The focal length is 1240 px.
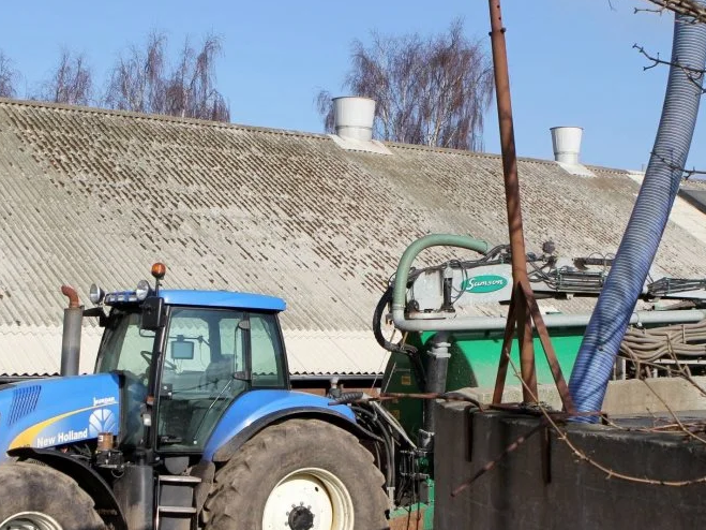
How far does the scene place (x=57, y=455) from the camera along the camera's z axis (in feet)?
30.5

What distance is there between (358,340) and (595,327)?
12.9 metres

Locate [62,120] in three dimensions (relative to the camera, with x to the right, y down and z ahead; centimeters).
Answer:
(-581, -288, 2508)

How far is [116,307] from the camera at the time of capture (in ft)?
34.4

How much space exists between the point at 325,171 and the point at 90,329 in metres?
9.42

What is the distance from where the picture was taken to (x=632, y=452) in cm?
492

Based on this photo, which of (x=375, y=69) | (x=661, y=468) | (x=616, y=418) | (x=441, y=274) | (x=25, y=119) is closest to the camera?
(x=661, y=468)

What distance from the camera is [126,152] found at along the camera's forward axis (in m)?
24.1

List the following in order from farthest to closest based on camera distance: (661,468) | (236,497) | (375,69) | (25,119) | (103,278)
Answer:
1. (375,69)
2. (25,119)
3. (103,278)
4. (236,497)
5. (661,468)

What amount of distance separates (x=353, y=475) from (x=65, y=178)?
13.4 meters

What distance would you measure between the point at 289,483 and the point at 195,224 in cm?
1190

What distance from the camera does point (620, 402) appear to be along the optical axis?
1016 cm

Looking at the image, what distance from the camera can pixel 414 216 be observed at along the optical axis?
24.6m

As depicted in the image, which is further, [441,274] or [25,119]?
[25,119]

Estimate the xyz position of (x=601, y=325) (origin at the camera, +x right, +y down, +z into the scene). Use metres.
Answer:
(1.24, 0.30, 6.14)

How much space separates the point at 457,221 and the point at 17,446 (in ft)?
53.6

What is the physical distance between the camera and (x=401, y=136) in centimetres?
5004

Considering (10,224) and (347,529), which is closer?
(347,529)

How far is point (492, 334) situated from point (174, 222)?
407 inches

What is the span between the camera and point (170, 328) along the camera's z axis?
9950mm

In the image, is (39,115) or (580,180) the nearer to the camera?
(39,115)

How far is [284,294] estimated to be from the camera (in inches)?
777

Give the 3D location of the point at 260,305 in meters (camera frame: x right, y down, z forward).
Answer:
(-0.77, 0.34, 10.44)
